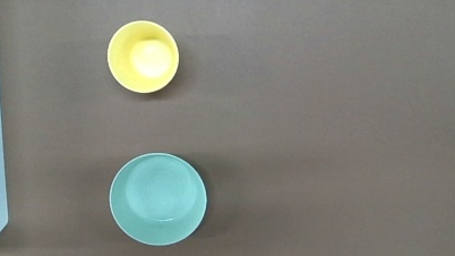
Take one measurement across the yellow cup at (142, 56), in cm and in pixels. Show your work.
True size ≈ 8.5 cm
Edges: (142, 20), (142, 93)
Size in pixels = 93 - 20 = 73 px
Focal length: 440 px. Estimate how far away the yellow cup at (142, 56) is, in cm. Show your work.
Distance from the camera = focal length * true size / size in pixels = 440 * 8.5 / 73 = 51.2 cm
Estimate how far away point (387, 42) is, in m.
0.56
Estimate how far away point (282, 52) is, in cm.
55.9
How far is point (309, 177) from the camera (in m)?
0.59
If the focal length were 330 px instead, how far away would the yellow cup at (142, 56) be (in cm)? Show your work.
Distance from the camera = focal length * true size / size in pixels = 330 * 8.5 / 73 = 38.4 cm
